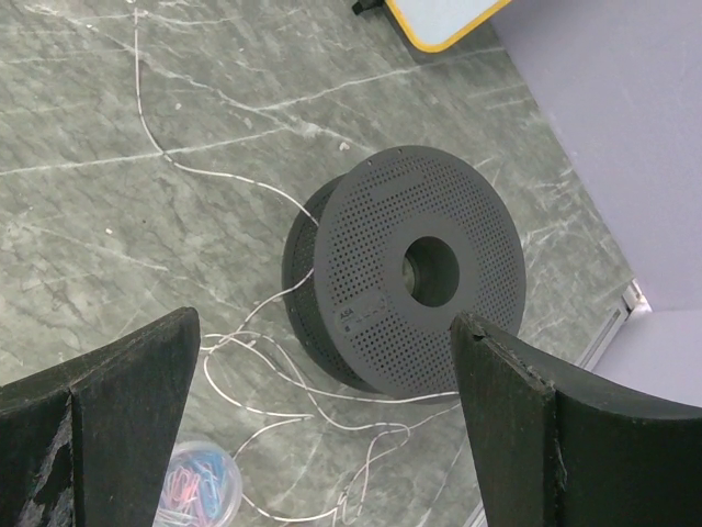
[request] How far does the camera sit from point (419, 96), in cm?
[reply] Close to 47.0 cm.
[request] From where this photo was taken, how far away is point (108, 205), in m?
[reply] Somewhere near 0.327 m.
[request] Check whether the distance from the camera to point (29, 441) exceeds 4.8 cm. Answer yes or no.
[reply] yes
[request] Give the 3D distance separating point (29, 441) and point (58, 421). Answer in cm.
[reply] 0.7 cm or so.
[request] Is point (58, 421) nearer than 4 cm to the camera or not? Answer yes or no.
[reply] no
